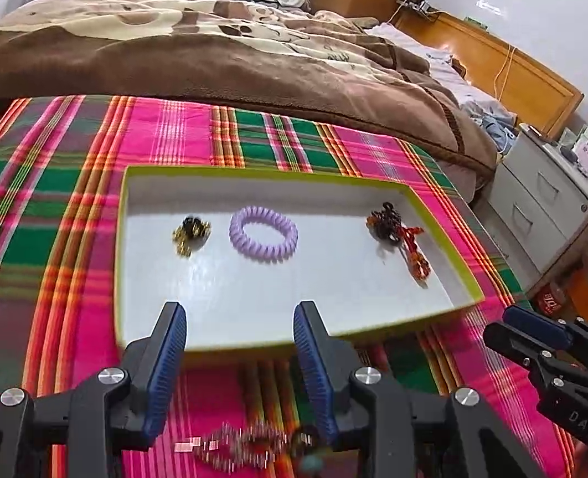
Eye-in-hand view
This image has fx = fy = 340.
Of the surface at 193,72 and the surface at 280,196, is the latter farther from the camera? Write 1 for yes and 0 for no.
0
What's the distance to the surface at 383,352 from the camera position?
About 23.2 cm
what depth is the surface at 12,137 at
About 24.4 cm
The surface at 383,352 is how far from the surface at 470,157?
About 94.5 cm
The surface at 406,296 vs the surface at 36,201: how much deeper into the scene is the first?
About 6.2 cm
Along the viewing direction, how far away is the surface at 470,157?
About 96.1 cm
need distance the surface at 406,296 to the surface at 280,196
About 14.0 cm
